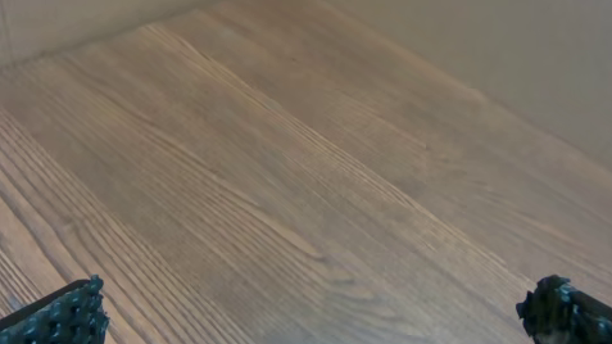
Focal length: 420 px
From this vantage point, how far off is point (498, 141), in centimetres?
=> ~70.5 cm
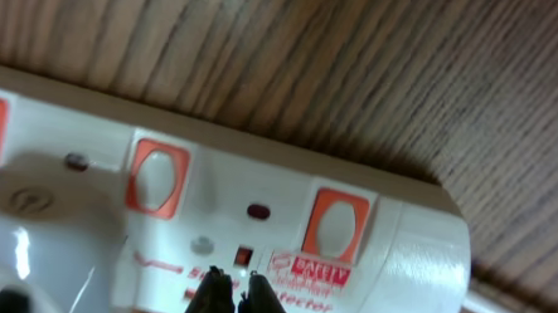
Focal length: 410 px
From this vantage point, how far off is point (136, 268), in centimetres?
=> ~12.6 cm
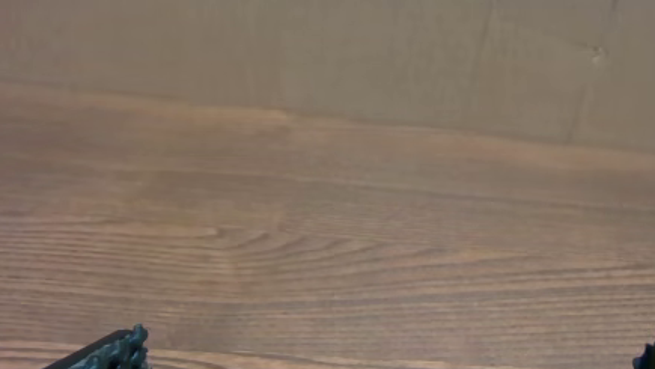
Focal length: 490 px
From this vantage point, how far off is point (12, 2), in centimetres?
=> ~57.8 cm
